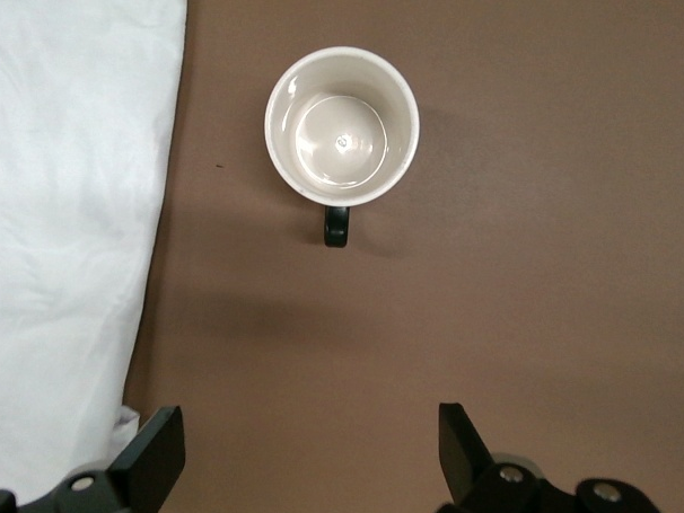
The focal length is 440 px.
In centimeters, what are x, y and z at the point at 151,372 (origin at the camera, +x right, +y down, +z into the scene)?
(-16.5, 10.1, 37.8)

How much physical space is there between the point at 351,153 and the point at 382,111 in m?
0.04

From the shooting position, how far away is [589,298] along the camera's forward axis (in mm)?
356

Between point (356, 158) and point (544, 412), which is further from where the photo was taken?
point (544, 412)

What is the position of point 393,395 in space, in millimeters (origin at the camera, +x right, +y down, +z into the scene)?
(44, 118, 372)

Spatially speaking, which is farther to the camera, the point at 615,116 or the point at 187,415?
the point at 187,415

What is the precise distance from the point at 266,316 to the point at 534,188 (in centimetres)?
24.1

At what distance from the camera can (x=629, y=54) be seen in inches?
13.04

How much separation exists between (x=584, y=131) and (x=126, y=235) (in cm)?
37.6

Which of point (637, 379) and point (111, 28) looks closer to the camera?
point (111, 28)

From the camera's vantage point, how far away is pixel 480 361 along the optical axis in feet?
1.20

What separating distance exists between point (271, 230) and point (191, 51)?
0.15 meters

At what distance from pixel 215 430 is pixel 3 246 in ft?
0.77

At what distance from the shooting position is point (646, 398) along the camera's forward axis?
1.198ft

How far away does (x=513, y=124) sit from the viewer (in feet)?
1.12

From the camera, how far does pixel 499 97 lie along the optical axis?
33.9cm

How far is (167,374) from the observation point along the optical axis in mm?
377

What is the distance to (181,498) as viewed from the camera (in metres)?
0.39

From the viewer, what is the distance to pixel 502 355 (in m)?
0.36

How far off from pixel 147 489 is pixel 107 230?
0.29 meters

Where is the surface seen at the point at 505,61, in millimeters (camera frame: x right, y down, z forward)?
(126, -151, 335)
